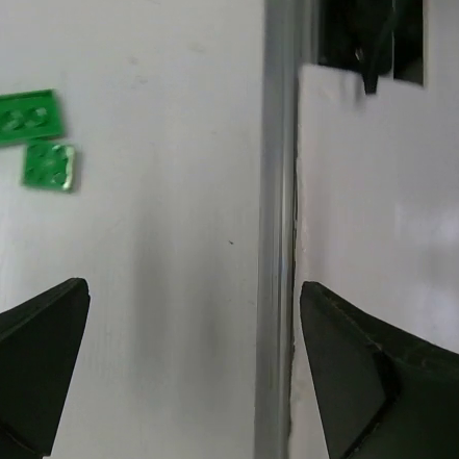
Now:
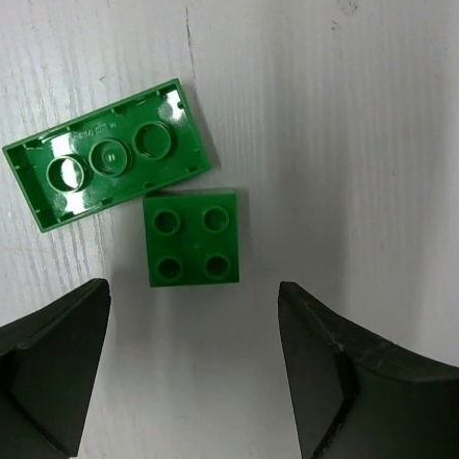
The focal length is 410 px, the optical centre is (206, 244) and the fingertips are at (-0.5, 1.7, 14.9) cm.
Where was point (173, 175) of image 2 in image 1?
[42, 133]
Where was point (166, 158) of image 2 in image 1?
[40, 125]
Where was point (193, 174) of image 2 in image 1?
[52, 134]
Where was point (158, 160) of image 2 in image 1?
[36, 126]
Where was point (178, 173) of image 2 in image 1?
[45, 133]
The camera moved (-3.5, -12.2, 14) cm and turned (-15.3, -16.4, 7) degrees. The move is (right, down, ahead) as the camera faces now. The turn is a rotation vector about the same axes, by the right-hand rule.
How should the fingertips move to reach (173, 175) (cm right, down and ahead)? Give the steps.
In image 1: (42, 133)
Lens distortion: small
Without the rotation = (42, 133) rotated by (15.3, 16.4, -7) degrees = (138, 33)
Parallax in y = 33 - 175 = -142 px
Pixels from centre = 33 - 244 = -211 px
Depth = (focal length * move down - pixels from centre * move ahead) / parallax = (410 * (-12.2) - (-211) * 14) / (-142) = (-5002 - (-2954)) / (-142) = -2048 / (-142) = 14.4 cm
Right of the camera = (x - centre x) * depth / focal length = (173 - 206) * 14.4 / 410 = -1.2 cm
Down from the camera = (y - centre y) * depth / focal length = (175 - 244) * 14.4 / 410 = -2.4 cm
From the fingertips = (right, down, depth) - fingertips = (-1.2, -2.4, 14.4) - (-0.5, 1.7, 14.9) = (-0.7, -4.1, -0.5) cm
Would closing now pinch that exact spot? no
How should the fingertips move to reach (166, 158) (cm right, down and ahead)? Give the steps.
In image 1: (40, 125)
Lens distortion: small
Without the rotation = (40, 125) rotated by (15.3, 16.4, -7) degrees = (135, 24)
Parallax in y = 24 - 158 = -134 px
Pixels from centre = 24 - 244 = -220 px
Depth = (focal length * move down - pixels from centre * move ahead) / parallax = (410 * (-12.2) - (-220) * 14) / (-134) = (-5002 - (-3080)) / (-134) = -1922 / (-134) = 14.3 cm
Right of the camera = (x - centre x) * depth / focal length = (166 - 206) * 14.3 / 410 = -1.4 cm
Down from the camera = (y - centre y) * depth / focal length = (158 - 244) * 14.3 / 410 = -3.0 cm
From the fingertips = (right, down, depth) - fingertips = (-1.4, -3.0, 14.3) - (-0.5, 1.7, 14.9) = (-0.9, -4.7, -0.6) cm
Would closing now pinch that exact spot? no
